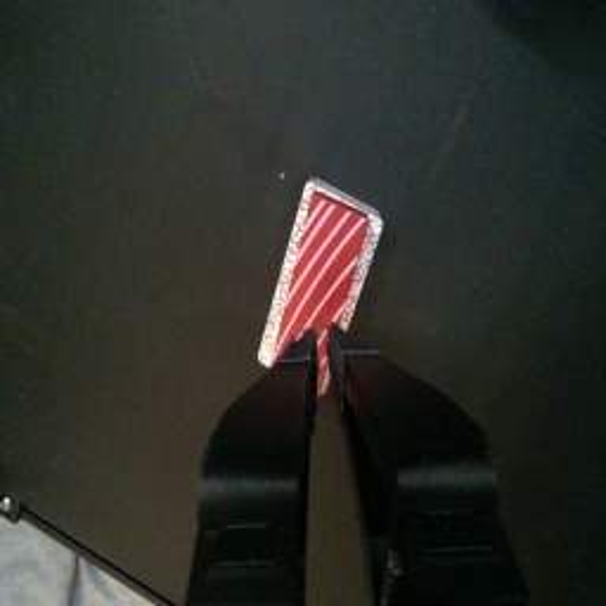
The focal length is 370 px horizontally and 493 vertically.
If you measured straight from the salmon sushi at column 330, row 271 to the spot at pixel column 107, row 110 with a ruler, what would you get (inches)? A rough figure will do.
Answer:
5 in
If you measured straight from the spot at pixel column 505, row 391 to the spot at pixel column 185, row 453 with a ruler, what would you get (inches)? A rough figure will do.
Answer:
7 in
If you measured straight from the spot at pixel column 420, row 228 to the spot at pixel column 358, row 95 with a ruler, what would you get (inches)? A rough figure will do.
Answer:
2 in
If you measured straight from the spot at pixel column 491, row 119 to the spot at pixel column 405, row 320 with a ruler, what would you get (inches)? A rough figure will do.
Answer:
3 in
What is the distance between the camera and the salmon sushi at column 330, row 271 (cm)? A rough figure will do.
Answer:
17 cm
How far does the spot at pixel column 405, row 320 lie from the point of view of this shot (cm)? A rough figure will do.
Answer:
19 cm
